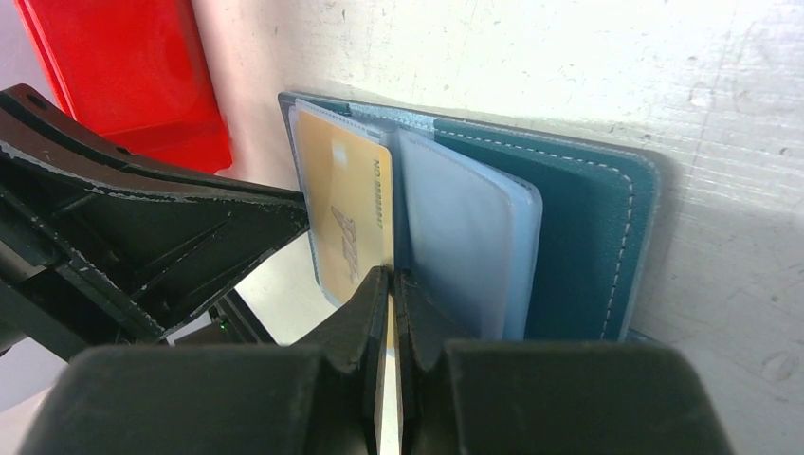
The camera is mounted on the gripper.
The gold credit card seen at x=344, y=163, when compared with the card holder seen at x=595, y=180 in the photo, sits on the left.
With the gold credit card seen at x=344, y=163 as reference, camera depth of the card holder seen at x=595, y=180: closer.
